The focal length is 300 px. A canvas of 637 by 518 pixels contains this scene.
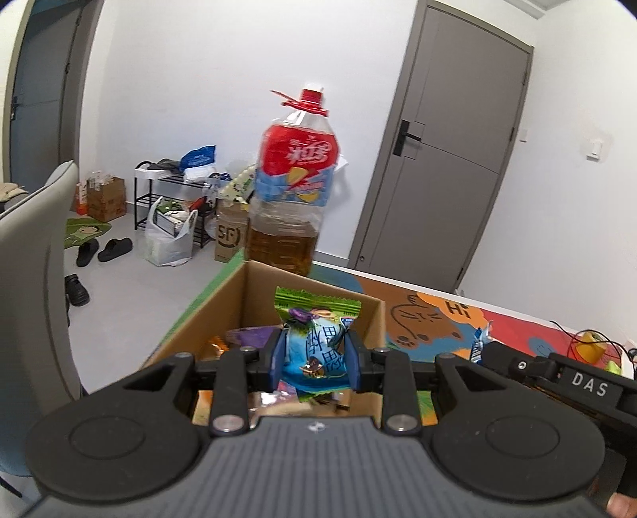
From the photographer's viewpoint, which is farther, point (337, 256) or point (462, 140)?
point (337, 256)

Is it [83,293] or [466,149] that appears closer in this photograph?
[83,293]

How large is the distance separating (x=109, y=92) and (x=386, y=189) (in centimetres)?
230.0

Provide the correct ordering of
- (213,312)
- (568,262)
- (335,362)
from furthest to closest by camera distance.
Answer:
(568,262)
(213,312)
(335,362)

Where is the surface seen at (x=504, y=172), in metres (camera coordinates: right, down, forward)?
(1.255, -0.624, 1.610)

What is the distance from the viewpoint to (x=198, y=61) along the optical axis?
1.53m

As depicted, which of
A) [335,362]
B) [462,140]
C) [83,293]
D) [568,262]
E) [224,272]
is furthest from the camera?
[462,140]

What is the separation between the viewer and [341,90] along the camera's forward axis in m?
1.56

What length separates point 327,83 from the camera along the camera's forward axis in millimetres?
1549

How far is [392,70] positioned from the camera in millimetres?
1463

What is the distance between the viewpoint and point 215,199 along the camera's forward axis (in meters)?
1.81

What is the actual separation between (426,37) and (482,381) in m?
2.00

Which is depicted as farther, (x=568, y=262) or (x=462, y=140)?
(x=462, y=140)

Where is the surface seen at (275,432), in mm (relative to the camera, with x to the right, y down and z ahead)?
(-9, 36, 57)

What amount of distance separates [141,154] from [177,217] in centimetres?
83.4

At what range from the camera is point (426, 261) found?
1.98m

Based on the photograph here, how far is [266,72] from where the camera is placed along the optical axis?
1547 mm

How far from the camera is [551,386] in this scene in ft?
0.32

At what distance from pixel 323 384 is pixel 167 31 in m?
2.41

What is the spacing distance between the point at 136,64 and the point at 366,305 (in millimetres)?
2439

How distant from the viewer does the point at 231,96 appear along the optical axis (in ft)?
5.36

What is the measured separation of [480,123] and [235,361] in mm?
2014

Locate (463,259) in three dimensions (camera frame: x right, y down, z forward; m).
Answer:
(1.054, -0.050, 1.925)
